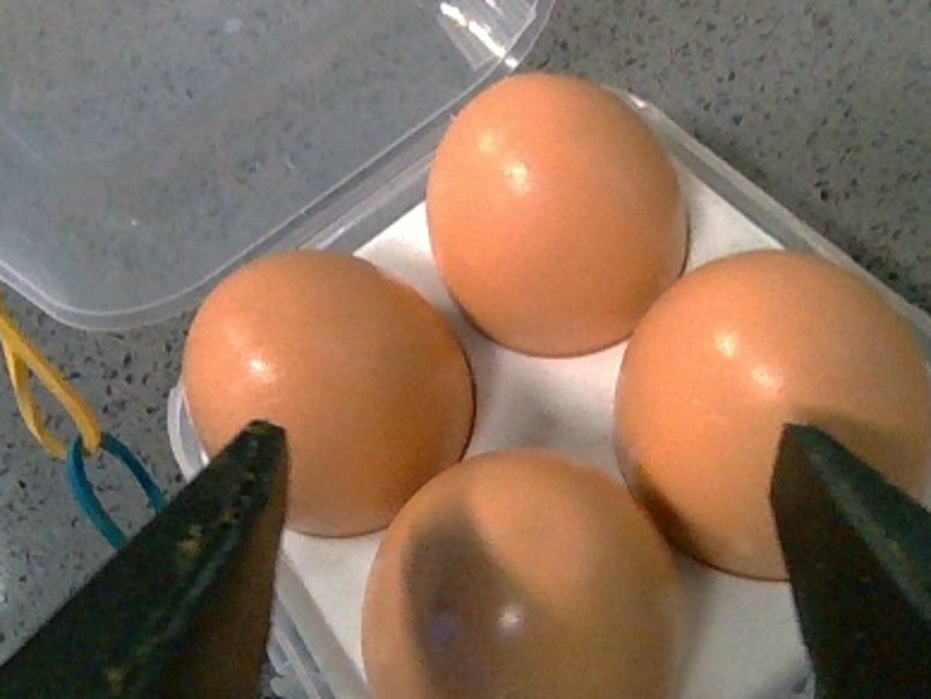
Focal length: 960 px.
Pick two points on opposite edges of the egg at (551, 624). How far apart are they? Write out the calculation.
True size ≈ 4.1 cm
Endpoints: (362, 624), (688, 624)
Apparent size = 688 − 362 = 326 px
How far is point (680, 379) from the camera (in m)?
0.120
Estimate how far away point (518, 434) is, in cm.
15.1
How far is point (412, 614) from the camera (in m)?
0.114
